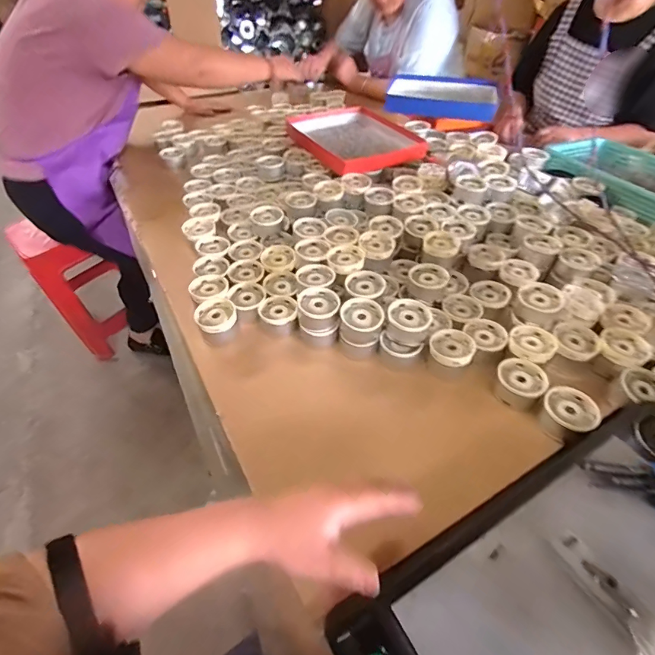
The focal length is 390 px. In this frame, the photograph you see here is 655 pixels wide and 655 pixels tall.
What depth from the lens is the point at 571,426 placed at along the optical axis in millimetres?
526

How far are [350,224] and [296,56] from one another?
1.60 m

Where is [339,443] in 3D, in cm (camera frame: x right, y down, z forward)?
(1.6, 16.2, 54.9)

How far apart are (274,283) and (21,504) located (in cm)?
119.1

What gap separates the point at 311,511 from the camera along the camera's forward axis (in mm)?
367

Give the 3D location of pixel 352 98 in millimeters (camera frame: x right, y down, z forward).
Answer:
(110, -1026, 1769)

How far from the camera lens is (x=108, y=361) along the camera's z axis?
1.59 metres

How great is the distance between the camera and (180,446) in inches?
53.41

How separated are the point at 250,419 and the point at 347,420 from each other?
0.14 meters

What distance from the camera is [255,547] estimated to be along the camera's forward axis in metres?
0.35

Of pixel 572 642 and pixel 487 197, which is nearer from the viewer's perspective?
pixel 572 642

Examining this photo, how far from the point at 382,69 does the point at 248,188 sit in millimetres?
1107

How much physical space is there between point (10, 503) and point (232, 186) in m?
1.21

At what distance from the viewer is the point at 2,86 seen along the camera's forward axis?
1.12 metres

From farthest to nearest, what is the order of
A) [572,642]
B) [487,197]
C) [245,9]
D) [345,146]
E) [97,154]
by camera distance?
[245,9] > [97,154] > [345,146] > [487,197] > [572,642]

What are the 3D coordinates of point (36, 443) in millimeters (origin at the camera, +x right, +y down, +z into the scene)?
(-985, 392, 1334)

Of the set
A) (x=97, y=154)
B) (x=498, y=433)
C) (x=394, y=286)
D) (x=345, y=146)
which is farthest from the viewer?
(x=97, y=154)

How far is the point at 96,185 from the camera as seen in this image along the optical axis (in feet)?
3.85

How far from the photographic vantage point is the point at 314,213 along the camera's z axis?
34.66 inches

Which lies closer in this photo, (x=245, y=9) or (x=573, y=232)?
(x=573, y=232)

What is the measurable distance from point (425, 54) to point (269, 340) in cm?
144.8

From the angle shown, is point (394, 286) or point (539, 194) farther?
point (539, 194)

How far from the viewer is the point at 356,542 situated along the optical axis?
0.45 meters
